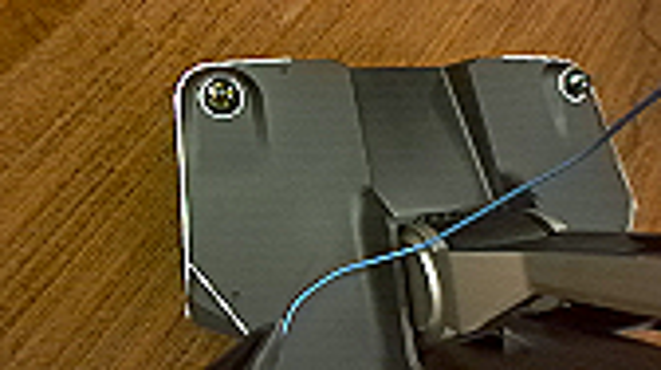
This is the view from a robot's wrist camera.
Tell me whether point x=600, y=194 is closer to the camera than point x=112, y=92. Format: JSON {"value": true}
I'm trying to tell which is farther from the camera, point x=501, y=96 or the wooden floor at x=88, y=179. Format: JSON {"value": "wooden floor at x=88, y=179"}
Which sits in front relative to the camera, point x=387, y=143 or point x=45, y=285? Format: JSON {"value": "point x=387, y=143"}
Depth estimate for point x=450, y=100, please. Report lengths in m. Round it. Format: JSON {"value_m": 0.56}
